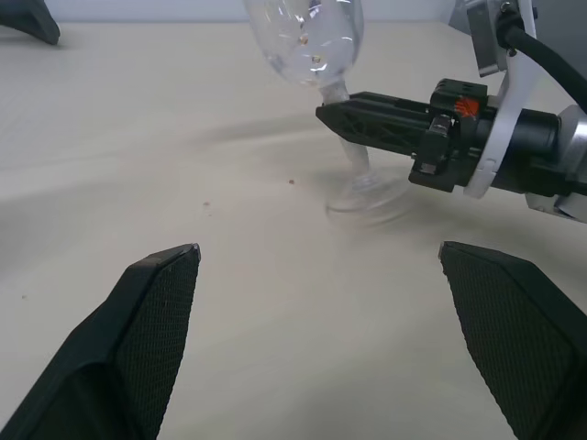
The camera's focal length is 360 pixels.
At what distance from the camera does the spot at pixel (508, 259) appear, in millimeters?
78 millimeters
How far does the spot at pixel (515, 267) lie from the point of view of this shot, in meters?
0.075 meters
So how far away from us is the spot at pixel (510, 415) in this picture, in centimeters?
7.1 centimeters
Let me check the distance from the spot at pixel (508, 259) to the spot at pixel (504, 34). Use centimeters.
15.4 centimeters
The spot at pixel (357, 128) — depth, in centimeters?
23.7 centimeters
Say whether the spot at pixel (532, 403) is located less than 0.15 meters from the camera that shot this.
yes
